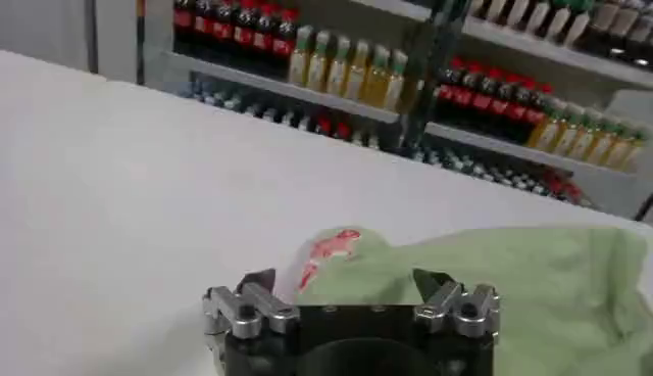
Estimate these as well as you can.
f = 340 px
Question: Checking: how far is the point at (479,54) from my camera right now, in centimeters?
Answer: 142.1cm

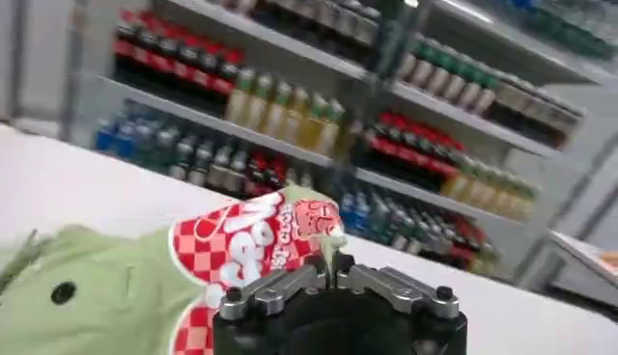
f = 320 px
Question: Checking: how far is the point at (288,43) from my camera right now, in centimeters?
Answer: 111.9cm

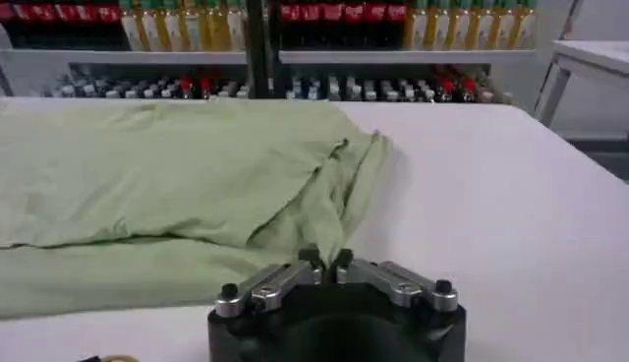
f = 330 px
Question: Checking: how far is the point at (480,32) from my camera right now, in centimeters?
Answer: 107.4cm

